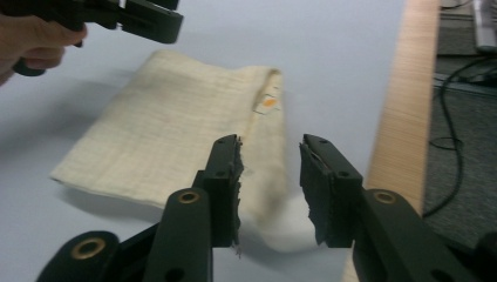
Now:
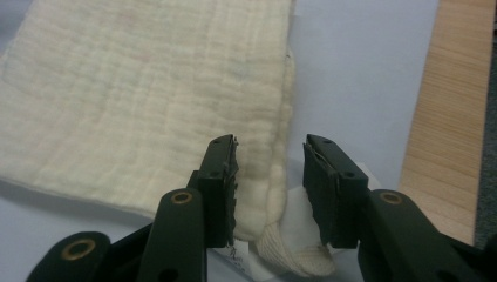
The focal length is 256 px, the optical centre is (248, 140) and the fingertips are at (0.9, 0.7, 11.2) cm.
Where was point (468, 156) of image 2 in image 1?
[414, 186]
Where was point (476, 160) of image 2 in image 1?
[420, 188]
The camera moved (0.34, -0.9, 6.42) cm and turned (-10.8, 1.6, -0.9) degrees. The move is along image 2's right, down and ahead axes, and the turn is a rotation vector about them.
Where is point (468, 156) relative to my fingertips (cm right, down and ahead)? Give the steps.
Same point in image 1: (414, 186)
Lens distortion: small
Without the rotation = (414, 186) rotated by (10.8, -1.6, 0.9) degrees = (401, 139)
Disparity in x = 401 − 468 = -67 px
Pixels from centre = 401 − 248 = 153 px
Depth = (focal length × move right − pixels from centre × move ahead) ÷ disparity = (256 × 0.34 − 153 × 6.42) ÷ (-67) = (87.04 − 982.26) ÷ (-67) = -895.22 ÷ (-67) = 13.4 cm
Right of the camera ≈ 11.7 cm
Down from the camera ≈ 0.9 cm
Offset = (right, down, depth) − fingertips = (11.7, 0.9, 13.4) − (0.9, 0.7, 11.2) = (10.8, 0.2, 2.2) cm
Is that point where the fingertips would close? no
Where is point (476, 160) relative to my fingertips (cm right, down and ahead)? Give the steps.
Same point in image 1: (420, 188)
Lens distortion: small
Without the rotation = (420, 188) rotated by (10.8, -1.6, 0.9) degrees = (407, 141)
Disparity in x = 407 − 476 = -69 px
Pixels from centre = 407 − 248 = 159 px
Depth = (focal length × move right − pixels from centre × move ahead) ÷ disparity = (256 × 0.34 − 159 × 6.42) ÷ (-69) = (87.04 − 1020.78) ÷ (-69) = -933.74 ÷ (-69) = 13.5 cm
Right of the camera ≈ 12.2 cm
Down from the camera ≈ 1.1 cm
Offset = (right, down, depth) − fingertips = (12.2, 1.1, 13.5) − (0.9, 0.7, 11.2) = (11.3, 0.4, 2.3) cm
Is that point where the fingertips would close? no
